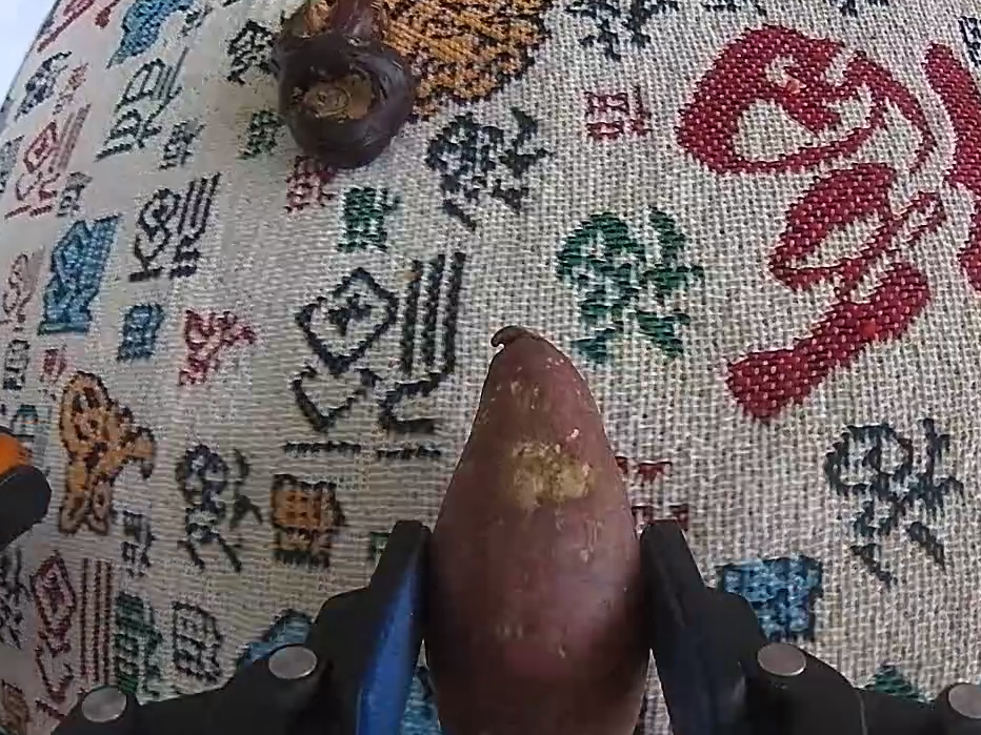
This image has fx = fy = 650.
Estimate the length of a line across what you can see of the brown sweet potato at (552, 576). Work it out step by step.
Real size: about 3.4 cm
Endpoints: (427, 587), (638, 569)
Apparent size = sqrt((638 - 427)^2 + (587 - 569)^2) = 212 px
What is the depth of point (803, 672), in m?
0.071
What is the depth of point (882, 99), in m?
0.155
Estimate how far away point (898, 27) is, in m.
0.158
